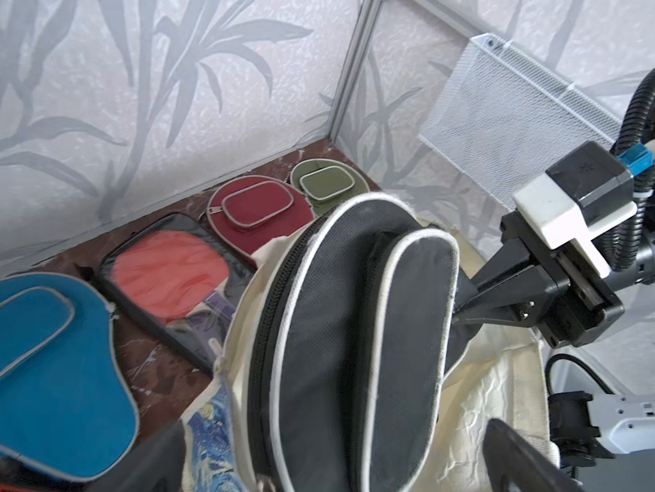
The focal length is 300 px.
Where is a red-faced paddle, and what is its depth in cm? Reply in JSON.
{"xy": [168, 273], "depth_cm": 48.0}
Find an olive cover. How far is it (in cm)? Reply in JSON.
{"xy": [324, 178], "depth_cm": 72.4}
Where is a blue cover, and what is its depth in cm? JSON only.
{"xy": [14, 370], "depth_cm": 35.4}
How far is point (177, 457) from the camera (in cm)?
9.1
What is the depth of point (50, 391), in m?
0.357
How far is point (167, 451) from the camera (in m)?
0.086
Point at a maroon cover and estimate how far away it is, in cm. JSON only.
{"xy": [256, 213], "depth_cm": 57.2}
